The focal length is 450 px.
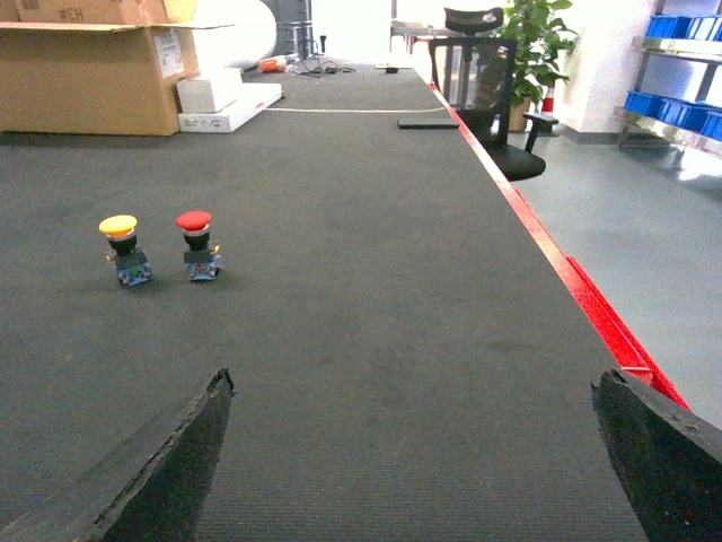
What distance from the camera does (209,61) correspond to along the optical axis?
1372 millimetres

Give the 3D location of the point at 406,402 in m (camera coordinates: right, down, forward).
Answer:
(0.032, 0.102, 0.384)

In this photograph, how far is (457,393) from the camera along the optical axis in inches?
15.49

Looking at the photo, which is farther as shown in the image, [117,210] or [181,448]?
[117,210]

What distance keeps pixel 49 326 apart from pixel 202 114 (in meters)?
0.856

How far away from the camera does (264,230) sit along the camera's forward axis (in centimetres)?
67.8

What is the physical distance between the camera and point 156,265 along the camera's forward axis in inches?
22.60

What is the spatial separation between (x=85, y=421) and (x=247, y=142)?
2.834 feet

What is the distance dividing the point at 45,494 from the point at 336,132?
1048 millimetres

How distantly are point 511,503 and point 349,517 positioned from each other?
0.112m

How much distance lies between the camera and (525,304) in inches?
20.28

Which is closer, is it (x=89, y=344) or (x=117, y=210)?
(x=89, y=344)

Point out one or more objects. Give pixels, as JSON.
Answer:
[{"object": "office chair", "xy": [496, 102]}]

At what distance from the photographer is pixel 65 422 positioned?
36.2 cm

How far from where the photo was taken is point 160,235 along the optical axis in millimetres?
654

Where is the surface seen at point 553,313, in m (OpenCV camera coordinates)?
(0.203, 0.035, 0.499)

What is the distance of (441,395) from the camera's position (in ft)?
1.281

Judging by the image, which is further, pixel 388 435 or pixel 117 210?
pixel 117 210
